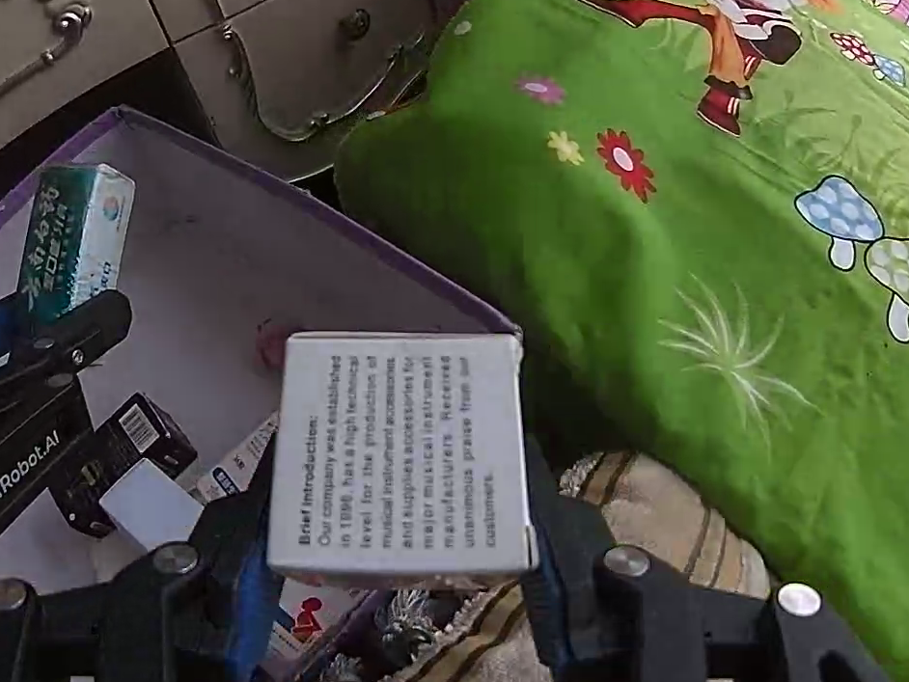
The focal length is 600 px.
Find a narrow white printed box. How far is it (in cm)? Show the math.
Position in the image: (397, 477)
Opposite edges: (275, 460), (523, 460)
Span in the image = 523 - 275 = 248 px
Real span ≈ 4.0 cm
Depth = focal length * real span / span in the image = 600 * 4.0 / 248 = 9.7 cm
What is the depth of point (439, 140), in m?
0.256
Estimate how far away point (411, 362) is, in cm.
10.2
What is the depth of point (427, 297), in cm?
24.9
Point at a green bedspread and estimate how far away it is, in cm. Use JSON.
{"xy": [734, 143], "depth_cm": 26.0}
